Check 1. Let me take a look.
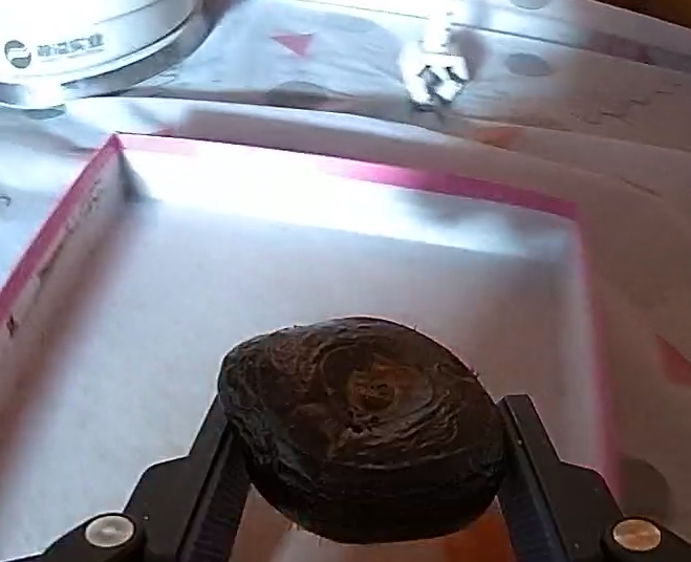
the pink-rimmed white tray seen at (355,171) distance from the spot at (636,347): 13 centimeters
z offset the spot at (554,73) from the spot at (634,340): 12 centimeters
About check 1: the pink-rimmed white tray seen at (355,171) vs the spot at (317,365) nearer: the spot at (317,365)
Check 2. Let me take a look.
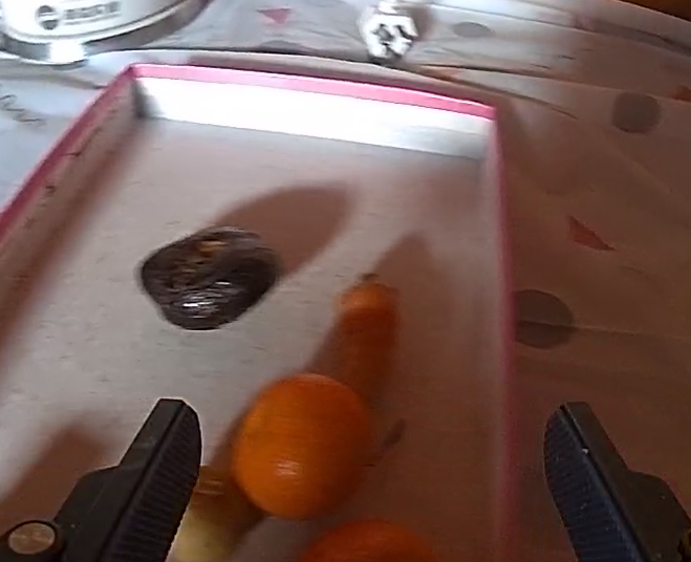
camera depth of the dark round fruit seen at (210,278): 21 centimeters
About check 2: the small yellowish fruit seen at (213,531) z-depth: 16 centimeters
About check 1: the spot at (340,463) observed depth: 9 centimeters
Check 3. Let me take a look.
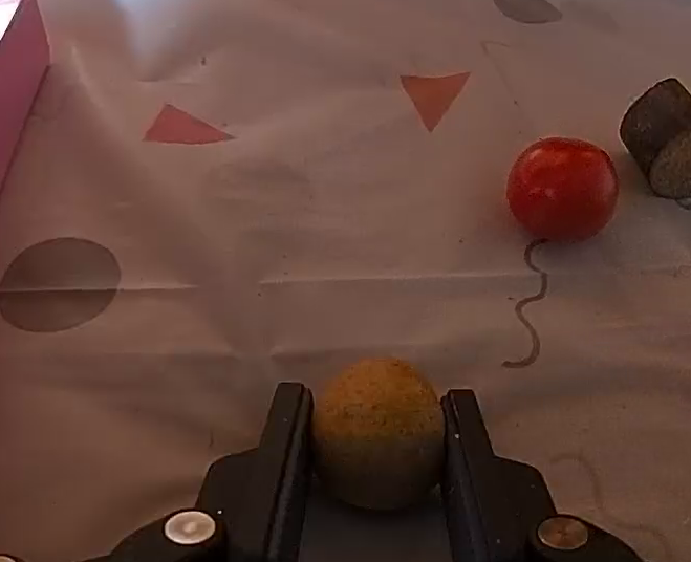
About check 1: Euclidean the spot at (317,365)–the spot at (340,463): 2 centimeters
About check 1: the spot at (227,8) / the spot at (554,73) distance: 21 centimeters
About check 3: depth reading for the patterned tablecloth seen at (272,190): 17 centimeters
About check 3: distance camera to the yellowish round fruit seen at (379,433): 11 centimeters
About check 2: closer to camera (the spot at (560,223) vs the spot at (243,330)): the spot at (243,330)
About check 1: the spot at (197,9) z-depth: 35 centimeters
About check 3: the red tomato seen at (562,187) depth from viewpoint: 15 centimeters
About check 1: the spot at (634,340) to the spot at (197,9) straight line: 30 centimeters
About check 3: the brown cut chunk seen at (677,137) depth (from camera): 17 centimeters
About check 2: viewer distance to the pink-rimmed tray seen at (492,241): 24 centimeters
